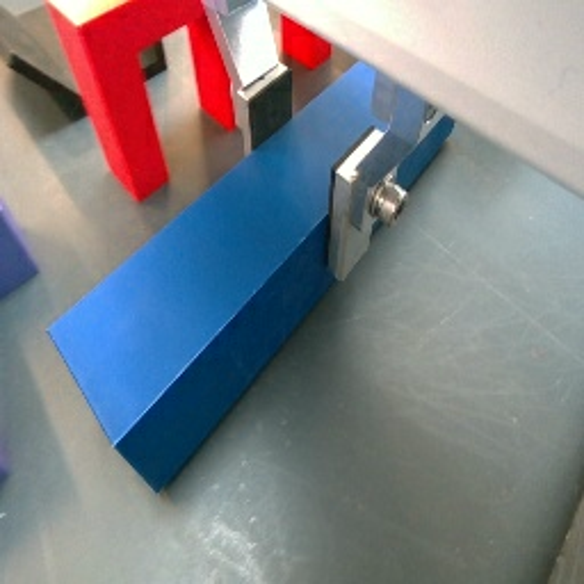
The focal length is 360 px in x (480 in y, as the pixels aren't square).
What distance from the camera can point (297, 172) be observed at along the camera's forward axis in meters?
0.152

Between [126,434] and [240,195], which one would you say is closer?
[126,434]

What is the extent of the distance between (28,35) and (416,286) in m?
0.280

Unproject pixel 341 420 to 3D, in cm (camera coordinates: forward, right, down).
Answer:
(13.0, 2.0, 3.5)

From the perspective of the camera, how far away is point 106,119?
6.21 inches

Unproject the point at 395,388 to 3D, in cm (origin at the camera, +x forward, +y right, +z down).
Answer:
(13.5, 4.2, 2.8)

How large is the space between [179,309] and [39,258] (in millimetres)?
93

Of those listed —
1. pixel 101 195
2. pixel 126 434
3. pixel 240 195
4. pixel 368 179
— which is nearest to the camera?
pixel 126 434

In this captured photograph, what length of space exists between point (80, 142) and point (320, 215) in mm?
156

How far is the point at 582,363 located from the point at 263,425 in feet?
0.416

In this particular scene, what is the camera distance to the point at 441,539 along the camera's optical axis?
0.368ft

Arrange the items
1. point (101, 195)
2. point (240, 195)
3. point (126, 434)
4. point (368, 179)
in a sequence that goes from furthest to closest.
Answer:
point (101, 195) > point (240, 195) > point (368, 179) > point (126, 434)

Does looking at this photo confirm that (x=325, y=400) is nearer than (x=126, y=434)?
No

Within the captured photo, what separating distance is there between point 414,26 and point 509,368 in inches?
4.55

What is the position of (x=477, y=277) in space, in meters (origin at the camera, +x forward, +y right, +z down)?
(0.159, 0.087, -0.005)

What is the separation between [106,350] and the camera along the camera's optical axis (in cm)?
11.5

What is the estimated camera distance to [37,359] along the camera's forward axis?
143mm

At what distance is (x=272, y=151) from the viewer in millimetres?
159

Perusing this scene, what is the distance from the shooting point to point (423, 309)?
152mm

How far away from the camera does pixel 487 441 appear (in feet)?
0.413

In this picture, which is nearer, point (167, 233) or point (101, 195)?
point (167, 233)

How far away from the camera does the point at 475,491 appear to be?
0.388 feet

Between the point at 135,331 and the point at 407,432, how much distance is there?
98 mm
